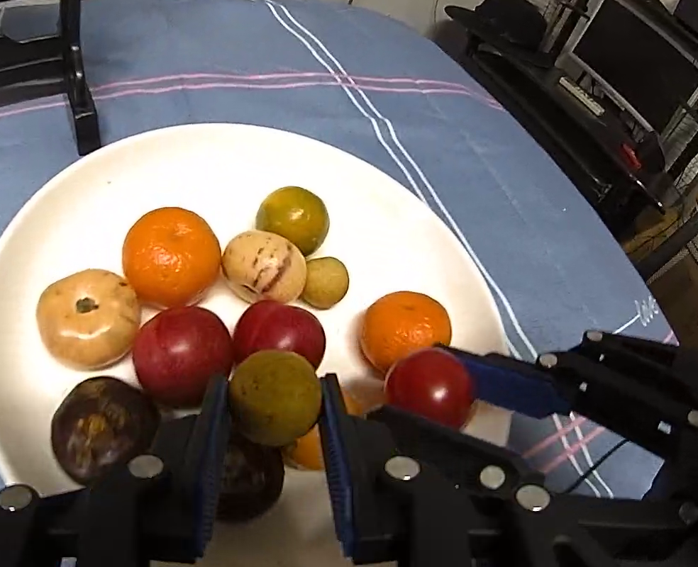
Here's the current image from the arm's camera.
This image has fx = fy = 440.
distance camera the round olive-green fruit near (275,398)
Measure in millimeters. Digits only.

107

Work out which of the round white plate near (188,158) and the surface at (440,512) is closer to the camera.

surface at (440,512)

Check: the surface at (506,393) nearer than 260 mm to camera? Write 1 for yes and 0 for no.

1

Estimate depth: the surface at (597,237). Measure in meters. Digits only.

0.377

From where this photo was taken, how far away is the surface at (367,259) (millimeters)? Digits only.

251

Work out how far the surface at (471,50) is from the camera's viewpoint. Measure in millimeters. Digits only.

1051

